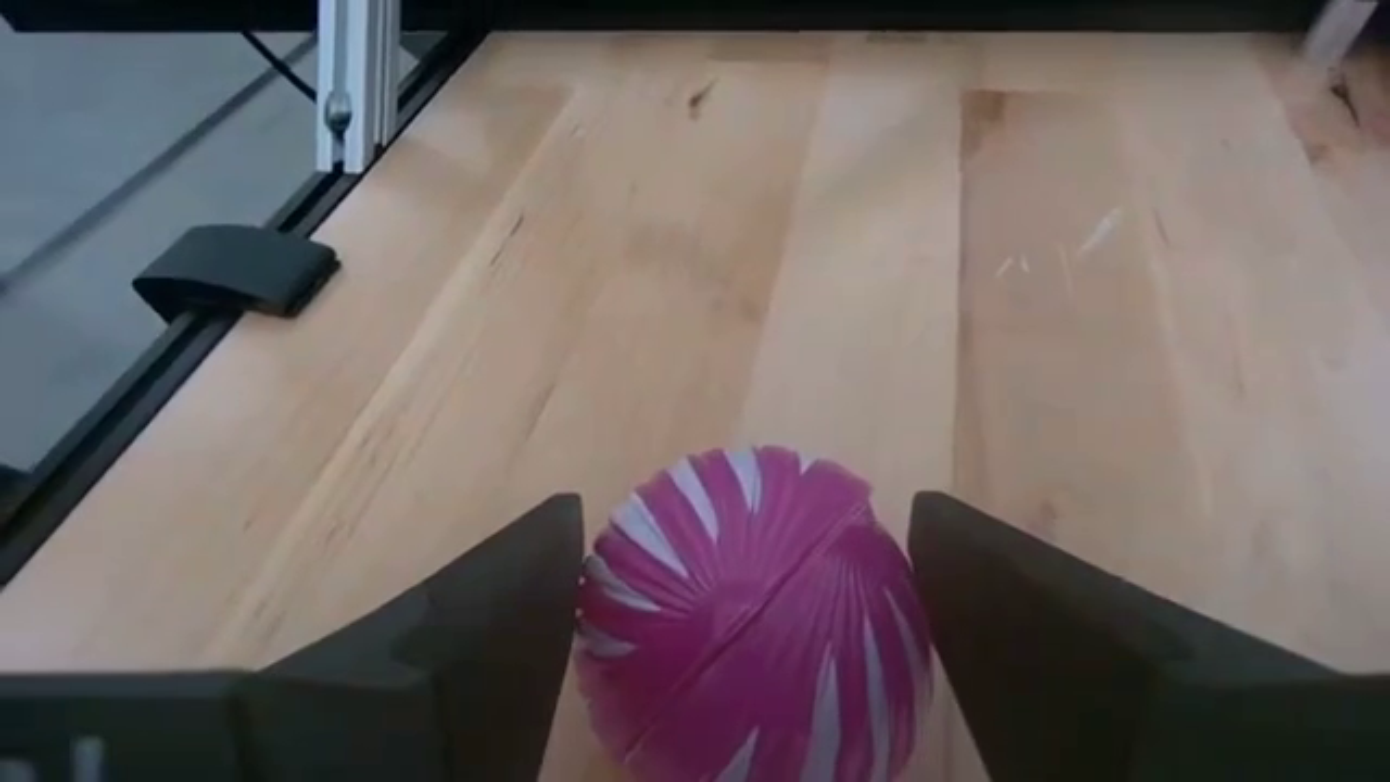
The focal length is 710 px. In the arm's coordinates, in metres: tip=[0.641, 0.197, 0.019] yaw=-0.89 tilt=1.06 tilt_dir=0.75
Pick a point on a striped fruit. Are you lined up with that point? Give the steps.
Striped fruit: pixel (750, 585)
Going straight down, the gripper lands at: (758, 516)
Offset right in the image ≈ -0.002 m
Offset up in the image ≈ -0.017 m
Image right, in the arm's axes = (cos(yaw), sin(yaw)) = (cos(-0.89), sin(-0.89)) = (0.629, -0.777)
Image up, in the arm's axes = (-sin(yaw), cos(yaw)) = (0.777, 0.629)
Move = offset right * image right + offset up * image up = -0.002 * (0.629, -0.777) + (-0.017) * (0.777, 0.629) = (-0.014, -0.009) m
New position = tip + move = (0.641, 0.197) + (-0.014, -0.009) = (0.627, 0.188) m
Distance to move = sqrt((-0.014)^2 + (-0.009)^2) = 0.017 m
Lined up (within 0.02 m)? 0.017 < 0.02, so yes
